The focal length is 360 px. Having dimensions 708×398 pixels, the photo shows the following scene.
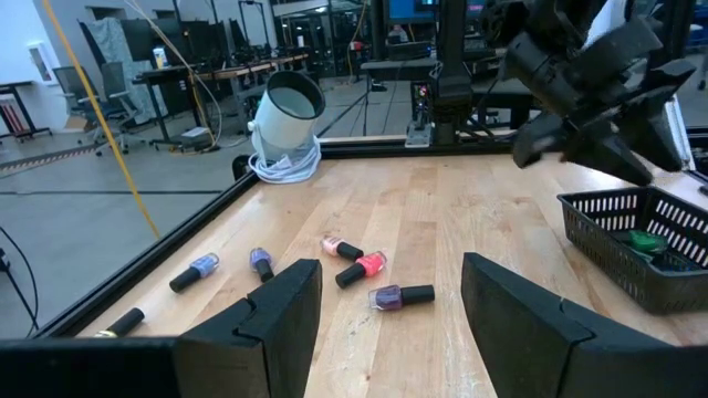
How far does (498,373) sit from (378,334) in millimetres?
251

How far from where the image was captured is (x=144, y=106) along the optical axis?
382.3 centimetres

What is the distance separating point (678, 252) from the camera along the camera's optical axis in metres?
0.367

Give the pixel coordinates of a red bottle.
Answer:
(363, 266)

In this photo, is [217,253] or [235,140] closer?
[217,253]

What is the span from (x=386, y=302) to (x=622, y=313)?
0.207 m

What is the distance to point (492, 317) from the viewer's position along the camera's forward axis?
3.33 inches

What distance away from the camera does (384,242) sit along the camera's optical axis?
1.516ft

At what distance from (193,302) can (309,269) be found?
35.8 centimetres

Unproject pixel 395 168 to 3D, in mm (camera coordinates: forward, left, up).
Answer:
(704, -75, 68)

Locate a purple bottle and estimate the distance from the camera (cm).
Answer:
[399, 295], 34.3 cm

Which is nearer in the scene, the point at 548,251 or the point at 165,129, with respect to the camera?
the point at 548,251

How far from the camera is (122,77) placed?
360.5 centimetres

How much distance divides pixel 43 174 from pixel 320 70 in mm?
3283

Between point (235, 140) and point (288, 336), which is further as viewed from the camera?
point (235, 140)

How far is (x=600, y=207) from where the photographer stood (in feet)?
1.326

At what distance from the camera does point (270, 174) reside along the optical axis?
687mm

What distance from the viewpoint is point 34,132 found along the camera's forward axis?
462.0 cm

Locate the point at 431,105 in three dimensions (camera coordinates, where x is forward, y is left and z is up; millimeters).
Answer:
(715, -150, 195)
